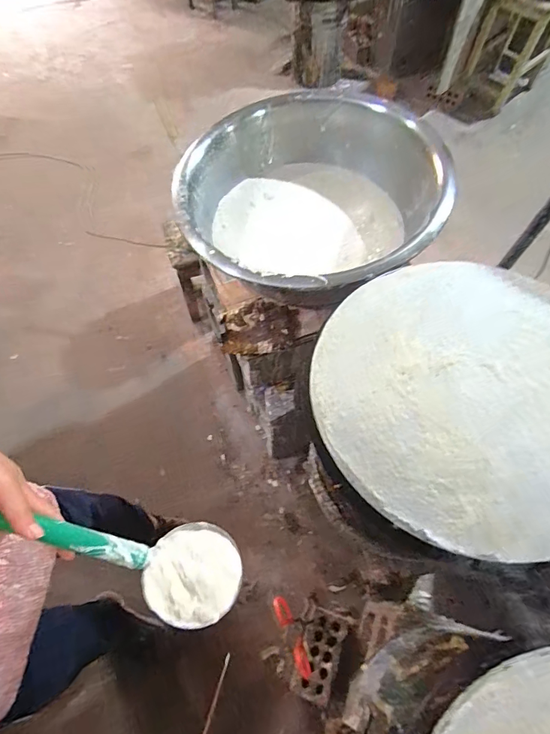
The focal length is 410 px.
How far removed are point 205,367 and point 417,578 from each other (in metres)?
0.93

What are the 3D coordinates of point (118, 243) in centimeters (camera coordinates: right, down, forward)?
(-68.0, -53.4, 179.7)

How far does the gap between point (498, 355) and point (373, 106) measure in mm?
613

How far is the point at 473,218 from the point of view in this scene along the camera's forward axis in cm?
189.9

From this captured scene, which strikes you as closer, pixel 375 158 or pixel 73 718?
pixel 375 158

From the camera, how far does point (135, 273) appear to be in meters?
1.72

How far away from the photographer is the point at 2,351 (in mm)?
1481

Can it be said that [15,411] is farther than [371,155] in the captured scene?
Yes

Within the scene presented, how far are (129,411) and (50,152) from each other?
166.6 centimetres

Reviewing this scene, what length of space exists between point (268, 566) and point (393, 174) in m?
1.06

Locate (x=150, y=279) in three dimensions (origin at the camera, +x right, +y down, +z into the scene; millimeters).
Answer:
(-510, -358, 1691)

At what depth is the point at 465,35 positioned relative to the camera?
1986 mm

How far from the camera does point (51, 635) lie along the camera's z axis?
100.4 centimetres

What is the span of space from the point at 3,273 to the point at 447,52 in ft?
7.63

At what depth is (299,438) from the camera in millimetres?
1161

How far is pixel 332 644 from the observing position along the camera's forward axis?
1039 millimetres

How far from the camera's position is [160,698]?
3.543 ft

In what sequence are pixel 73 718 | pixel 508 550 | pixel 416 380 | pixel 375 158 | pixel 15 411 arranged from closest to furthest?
pixel 508 550 → pixel 416 380 → pixel 375 158 → pixel 73 718 → pixel 15 411

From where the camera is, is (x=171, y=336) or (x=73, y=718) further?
(x=171, y=336)

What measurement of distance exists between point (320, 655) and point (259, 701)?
202mm

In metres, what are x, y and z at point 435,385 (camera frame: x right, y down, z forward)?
(0.192, 0.023, 0.497)

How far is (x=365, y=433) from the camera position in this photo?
1.574 feet

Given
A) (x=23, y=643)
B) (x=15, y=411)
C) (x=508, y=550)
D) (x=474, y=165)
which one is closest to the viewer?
(x=508, y=550)
